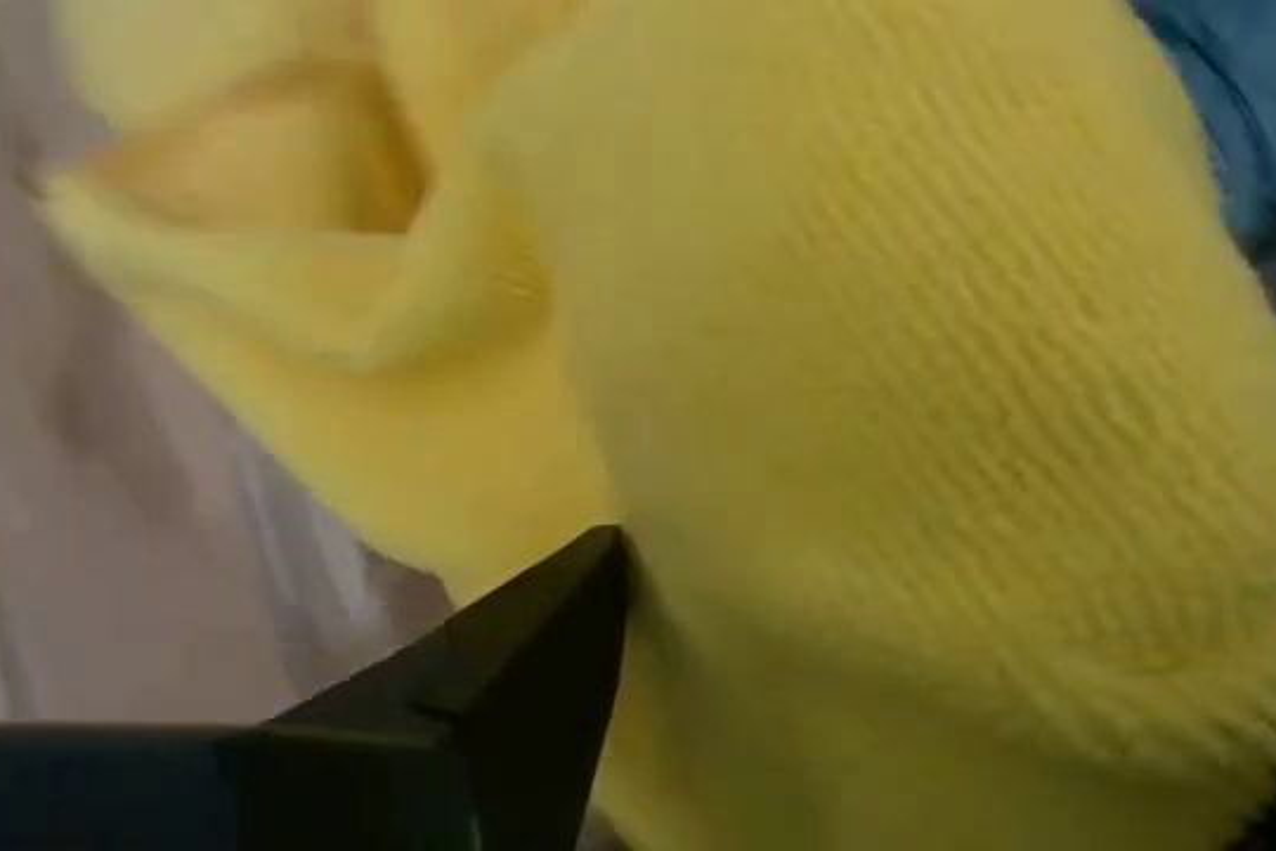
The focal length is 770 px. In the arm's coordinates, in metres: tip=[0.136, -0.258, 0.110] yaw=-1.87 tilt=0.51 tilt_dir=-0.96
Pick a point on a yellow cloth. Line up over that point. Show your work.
Yellow cloth: at (778, 256)
Going straight down, the gripper lands at: (804, 566)
Gap right in the picture ≈ -0.019 m
Gap up in the picture ≈ 0.034 m
Picture right, in the arm's axes = (cos(yaw), sin(yaw)) = (cos(-1.87), sin(-1.87)) = (-0.295, -0.956)
Picture up, in the arm's axes = (-sin(yaw), cos(yaw)) = (0.956, -0.295)
Move = gap right × picture right + gap up × picture up = -0.019 × (-0.295, -0.956) + 0.034 × (0.956, -0.295) = (0.038, 0.008) m
Goal = tip + move = (0.136, -0.258) + (0.038, 0.008) = (0.174, -0.250) m
Length of the move = √(0.038² + 0.008²) = 0.039 m
Lined up to begin with (within 0.02 m)? 0.039 ≥ 0.02, so no
